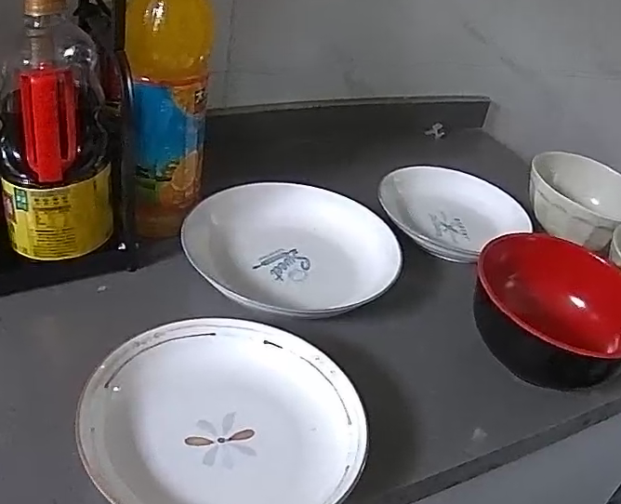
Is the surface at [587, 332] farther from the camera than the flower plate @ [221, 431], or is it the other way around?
the surface at [587, 332]
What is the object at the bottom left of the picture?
It is a white plate with a flower design in its center.
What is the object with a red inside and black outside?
It is a bowl.
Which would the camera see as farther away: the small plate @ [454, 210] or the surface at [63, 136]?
the small plate @ [454, 210]
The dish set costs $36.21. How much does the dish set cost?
$36.21
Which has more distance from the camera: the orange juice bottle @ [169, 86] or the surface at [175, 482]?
the orange juice bottle @ [169, 86]
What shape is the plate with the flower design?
Round
